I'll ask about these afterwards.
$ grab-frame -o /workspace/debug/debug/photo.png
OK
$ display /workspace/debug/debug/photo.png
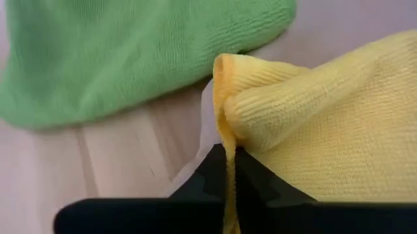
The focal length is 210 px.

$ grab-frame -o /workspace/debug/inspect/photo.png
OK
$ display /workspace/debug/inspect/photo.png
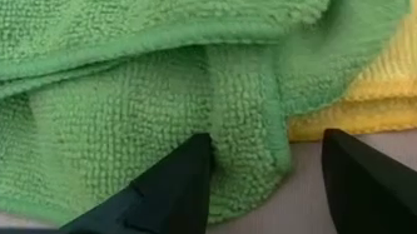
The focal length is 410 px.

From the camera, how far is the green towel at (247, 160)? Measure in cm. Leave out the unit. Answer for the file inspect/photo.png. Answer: 11.8
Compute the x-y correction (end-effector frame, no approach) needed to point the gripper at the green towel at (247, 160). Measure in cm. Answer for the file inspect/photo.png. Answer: 0.6 to the left; 0.6 down
